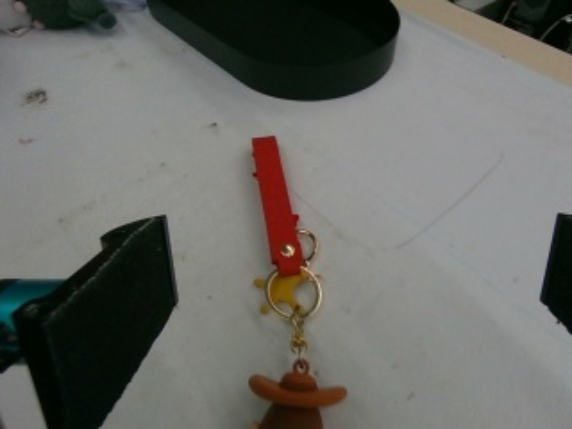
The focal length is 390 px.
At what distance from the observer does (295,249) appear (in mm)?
209

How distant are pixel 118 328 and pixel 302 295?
0.14 metres

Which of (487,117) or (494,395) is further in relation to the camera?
(487,117)

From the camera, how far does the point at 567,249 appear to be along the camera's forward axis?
0.266 feet

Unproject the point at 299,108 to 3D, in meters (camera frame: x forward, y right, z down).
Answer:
(0.301, 0.011, -0.082)

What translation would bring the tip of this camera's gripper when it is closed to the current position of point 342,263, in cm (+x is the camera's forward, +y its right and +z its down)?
(10.4, 1.4, 2.1)

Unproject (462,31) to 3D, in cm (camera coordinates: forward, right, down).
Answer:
(36.6, 17.2, -17.9)

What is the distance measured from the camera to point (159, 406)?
179 millimetres

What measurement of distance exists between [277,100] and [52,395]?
277mm

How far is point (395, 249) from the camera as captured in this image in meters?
0.22

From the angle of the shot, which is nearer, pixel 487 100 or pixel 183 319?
pixel 183 319

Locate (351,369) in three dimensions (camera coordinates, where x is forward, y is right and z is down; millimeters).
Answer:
(181, 31, 73)

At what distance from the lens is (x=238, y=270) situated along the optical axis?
218mm

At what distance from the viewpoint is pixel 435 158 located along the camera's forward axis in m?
0.26

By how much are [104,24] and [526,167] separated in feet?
1.25

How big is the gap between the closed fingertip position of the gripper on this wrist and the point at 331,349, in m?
0.10

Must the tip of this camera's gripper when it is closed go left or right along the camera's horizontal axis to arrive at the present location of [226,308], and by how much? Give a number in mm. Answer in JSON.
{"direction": "left", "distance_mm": 48}

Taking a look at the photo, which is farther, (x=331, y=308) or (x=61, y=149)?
(x=61, y=149)

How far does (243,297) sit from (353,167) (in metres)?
0.11

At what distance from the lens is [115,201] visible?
25.6 cm

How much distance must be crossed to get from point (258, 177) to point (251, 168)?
24mm

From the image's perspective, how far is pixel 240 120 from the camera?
0.973 feet

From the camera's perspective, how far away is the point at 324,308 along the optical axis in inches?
7.89

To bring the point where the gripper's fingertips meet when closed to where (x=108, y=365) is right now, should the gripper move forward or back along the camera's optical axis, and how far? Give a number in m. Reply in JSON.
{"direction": "back", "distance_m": 0.043}

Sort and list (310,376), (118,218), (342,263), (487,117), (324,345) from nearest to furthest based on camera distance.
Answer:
(310,376) → (324,345) → (342,263) → (118,218) → (487,117)

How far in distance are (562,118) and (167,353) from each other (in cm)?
31.1

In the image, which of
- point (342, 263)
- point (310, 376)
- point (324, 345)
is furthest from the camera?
point (342, 263)
